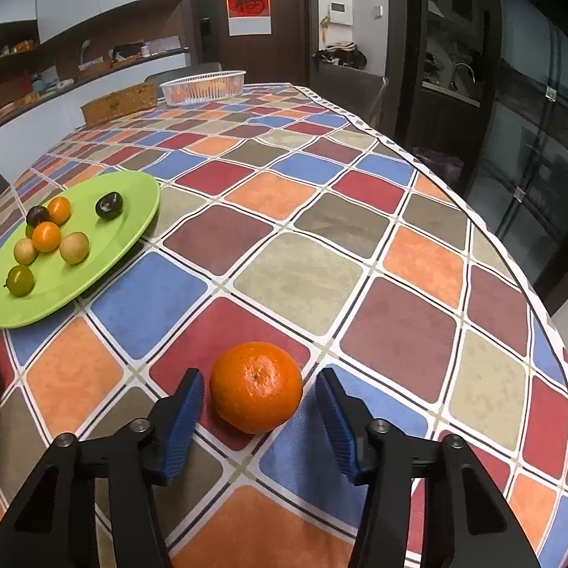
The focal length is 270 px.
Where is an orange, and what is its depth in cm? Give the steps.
Location: (256, 379)
Edge pixels: (211, 396), (301, 378)
Size in pixels = sqrt((301 - 211)**2 + (396 - 378)**2) = 92 px
Real size ~ 3.8 cm
Depth = focal length * real size / size in pixels = 270 * 3.8 / 92 = 11.2 cm
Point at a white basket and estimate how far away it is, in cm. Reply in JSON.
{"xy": [206, 87], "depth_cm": 53.8}
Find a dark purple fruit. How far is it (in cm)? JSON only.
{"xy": [111, 204], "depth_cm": 21.3}
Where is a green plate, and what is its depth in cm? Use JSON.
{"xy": [60, 282], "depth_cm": 18.0}
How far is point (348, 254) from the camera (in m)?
0.19
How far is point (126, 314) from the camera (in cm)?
16.4
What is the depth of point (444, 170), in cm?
151.7
